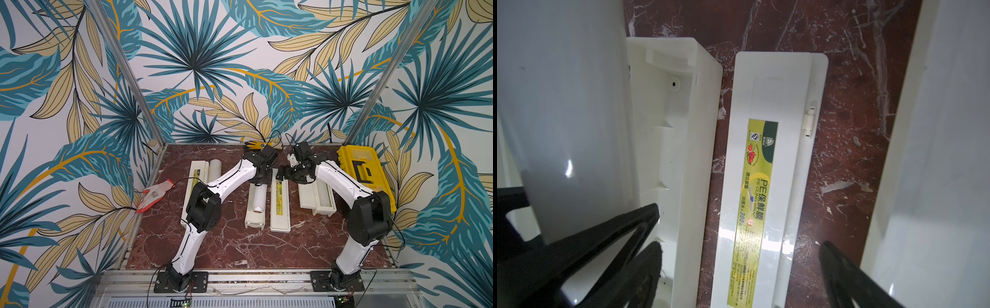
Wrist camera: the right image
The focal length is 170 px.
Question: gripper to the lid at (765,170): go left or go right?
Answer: right

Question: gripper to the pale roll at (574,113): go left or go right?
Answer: left

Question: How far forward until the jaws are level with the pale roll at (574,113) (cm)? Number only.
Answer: 2.6

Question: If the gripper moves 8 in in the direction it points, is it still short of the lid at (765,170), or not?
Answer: no

